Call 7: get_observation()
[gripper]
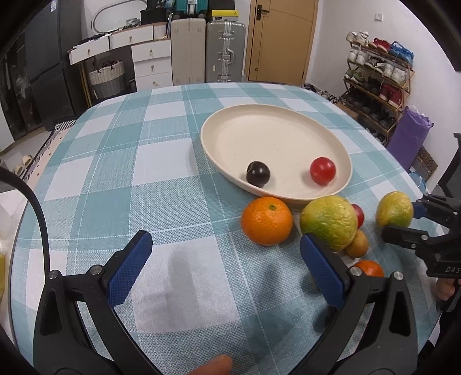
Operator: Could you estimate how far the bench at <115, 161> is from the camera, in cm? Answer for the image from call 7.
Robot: Roughly 23.2 centimeters
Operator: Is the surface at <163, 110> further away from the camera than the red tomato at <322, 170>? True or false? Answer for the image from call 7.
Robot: True
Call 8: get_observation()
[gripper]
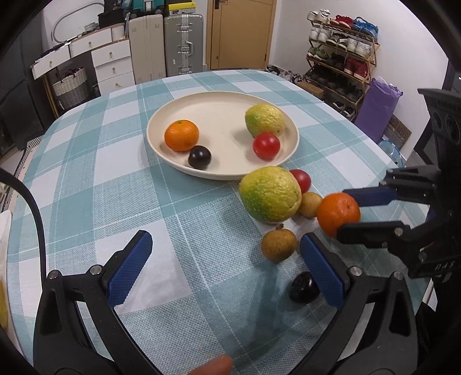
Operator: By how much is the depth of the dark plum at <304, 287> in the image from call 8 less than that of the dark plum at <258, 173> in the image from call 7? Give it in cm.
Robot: 8.1 centimeters
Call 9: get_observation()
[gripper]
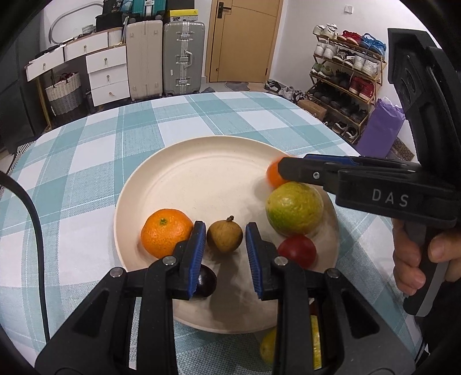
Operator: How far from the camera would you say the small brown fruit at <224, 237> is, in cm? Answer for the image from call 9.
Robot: Roughly 12.8 centimeters
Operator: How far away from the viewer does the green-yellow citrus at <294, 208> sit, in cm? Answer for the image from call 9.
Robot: Roughly 13.6 centimeters
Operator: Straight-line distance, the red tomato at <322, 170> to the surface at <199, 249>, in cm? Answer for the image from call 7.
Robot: Roughly 17.0 centimeters
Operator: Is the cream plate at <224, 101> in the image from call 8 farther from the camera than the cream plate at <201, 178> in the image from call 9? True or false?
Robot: True
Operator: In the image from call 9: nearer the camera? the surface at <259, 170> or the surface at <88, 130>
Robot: The surface at <259, 170>
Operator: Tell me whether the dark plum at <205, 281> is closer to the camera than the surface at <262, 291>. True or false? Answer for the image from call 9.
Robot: False
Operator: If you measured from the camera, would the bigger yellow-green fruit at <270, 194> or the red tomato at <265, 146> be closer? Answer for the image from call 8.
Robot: The bigger yellow-green fruit
